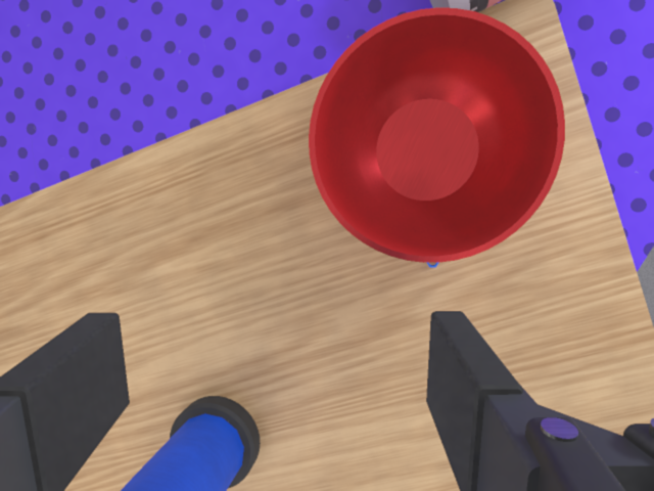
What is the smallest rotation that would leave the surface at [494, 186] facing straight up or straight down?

About 45°

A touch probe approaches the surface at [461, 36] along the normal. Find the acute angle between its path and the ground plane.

About 15°

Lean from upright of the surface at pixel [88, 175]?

About 88°

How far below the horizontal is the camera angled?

About 78°

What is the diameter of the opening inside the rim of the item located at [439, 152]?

About 16.7 centimeters

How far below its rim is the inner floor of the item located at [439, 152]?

About 7.2 centimeters

